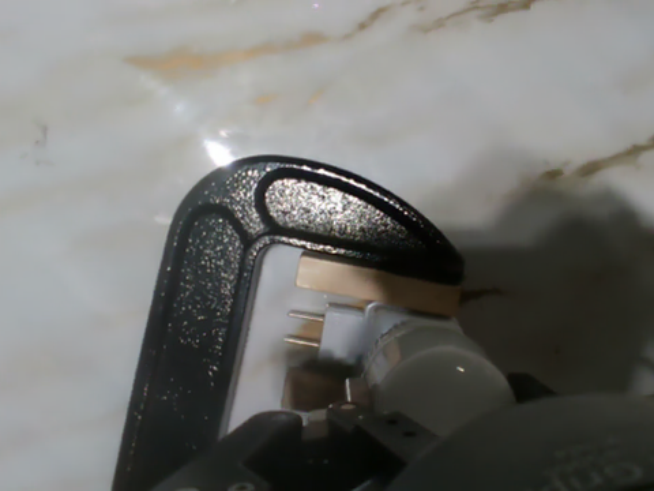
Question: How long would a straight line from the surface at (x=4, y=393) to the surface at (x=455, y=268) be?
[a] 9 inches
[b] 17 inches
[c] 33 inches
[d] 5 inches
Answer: [a] 9 inches

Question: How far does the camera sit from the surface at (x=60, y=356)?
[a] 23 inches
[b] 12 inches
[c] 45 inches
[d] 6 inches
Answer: [b] 12 inches

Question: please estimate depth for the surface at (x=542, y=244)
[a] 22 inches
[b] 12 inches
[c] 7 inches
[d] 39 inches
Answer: [b] 12 inches

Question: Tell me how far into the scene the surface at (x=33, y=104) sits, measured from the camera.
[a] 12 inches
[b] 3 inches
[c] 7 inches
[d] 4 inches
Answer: [a] 12 inches

